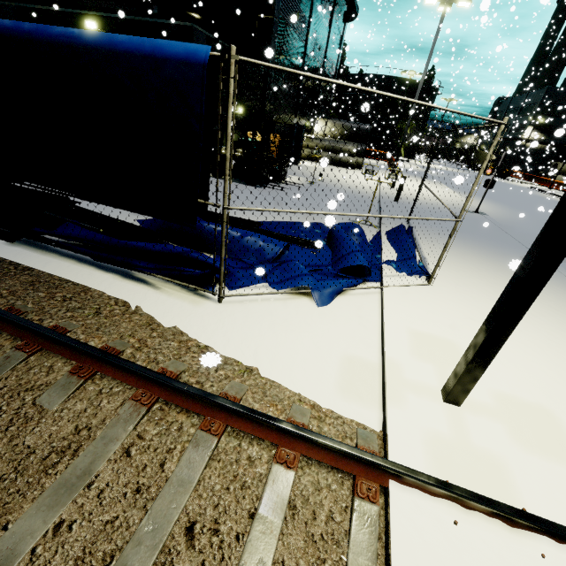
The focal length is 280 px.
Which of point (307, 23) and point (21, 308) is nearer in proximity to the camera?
point (21, 308)

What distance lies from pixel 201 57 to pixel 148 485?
400 centimetres

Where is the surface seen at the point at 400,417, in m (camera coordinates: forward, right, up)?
(2.95, 1.22, -1.41)

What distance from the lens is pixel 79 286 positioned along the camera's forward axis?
169 inches

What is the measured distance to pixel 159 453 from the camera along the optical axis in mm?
2387

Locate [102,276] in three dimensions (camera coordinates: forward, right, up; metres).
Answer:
(4.63, -2.96, 0.11)

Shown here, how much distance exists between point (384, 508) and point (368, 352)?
6.34 feet

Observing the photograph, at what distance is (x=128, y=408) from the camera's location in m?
2.62

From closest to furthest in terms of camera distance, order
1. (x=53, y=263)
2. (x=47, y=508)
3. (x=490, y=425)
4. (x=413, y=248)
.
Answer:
(x=47, y=508)
(x=490, y=425)
(x=53, y=263)
(x=413, y=248)

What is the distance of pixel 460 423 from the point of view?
300cm

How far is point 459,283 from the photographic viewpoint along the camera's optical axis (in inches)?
247

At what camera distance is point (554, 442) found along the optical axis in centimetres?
298

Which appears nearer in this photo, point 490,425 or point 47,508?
point 47,508

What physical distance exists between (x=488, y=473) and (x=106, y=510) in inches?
125

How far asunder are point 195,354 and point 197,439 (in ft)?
3.68

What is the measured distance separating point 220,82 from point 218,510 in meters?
4.01

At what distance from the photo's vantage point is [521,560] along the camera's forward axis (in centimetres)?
206

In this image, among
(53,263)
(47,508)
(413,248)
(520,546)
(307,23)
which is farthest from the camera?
(307,23)

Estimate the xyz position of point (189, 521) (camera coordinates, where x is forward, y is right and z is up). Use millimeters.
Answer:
(2041, -673, -1719)

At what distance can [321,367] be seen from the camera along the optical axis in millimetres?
3604

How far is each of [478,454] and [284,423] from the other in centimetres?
192

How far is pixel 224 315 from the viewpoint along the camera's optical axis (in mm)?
4223

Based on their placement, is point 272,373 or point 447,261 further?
point 447,261
